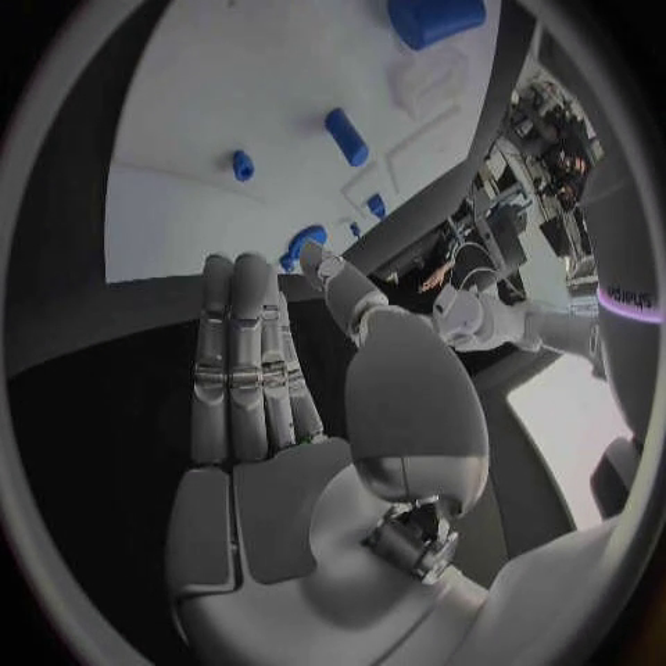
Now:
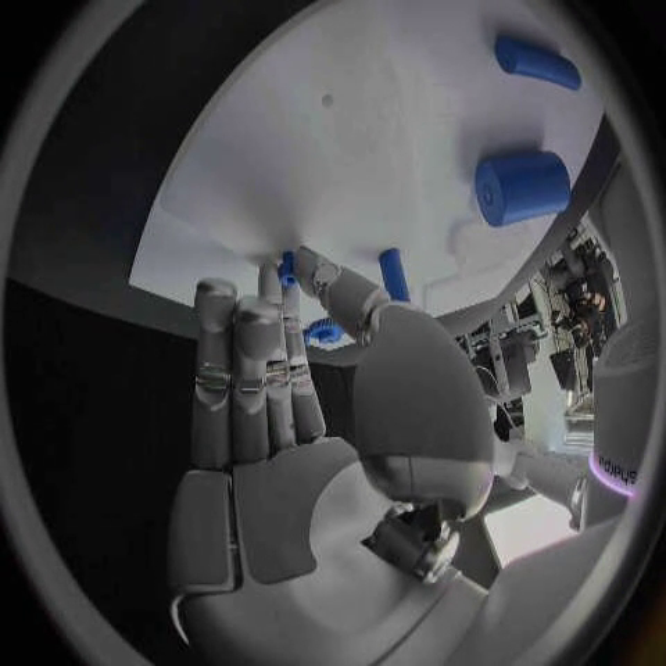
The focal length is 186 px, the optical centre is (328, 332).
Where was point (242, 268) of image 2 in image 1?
[202, 198]
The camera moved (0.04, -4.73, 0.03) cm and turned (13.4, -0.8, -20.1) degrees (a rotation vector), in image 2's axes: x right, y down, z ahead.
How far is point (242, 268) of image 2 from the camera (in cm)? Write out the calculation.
In image 1: (202, 198)
Lens distortion: too large to triangulate
Estimated depth: about 14.2 cm
